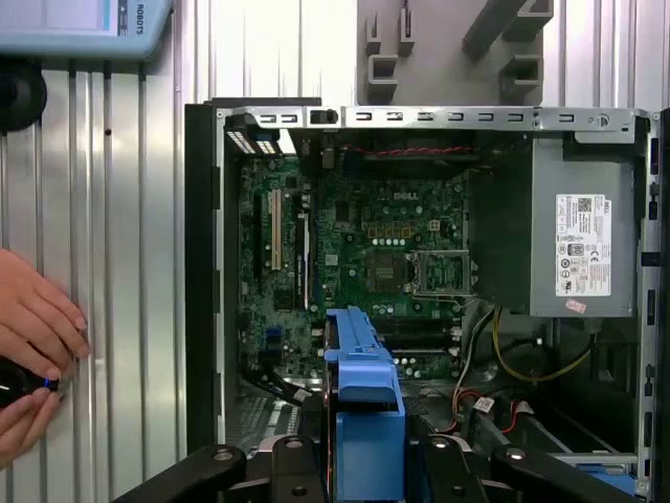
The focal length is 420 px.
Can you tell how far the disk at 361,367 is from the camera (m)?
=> 0.133
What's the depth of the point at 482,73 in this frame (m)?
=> 0.463
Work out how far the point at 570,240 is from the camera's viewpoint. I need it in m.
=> 0.315
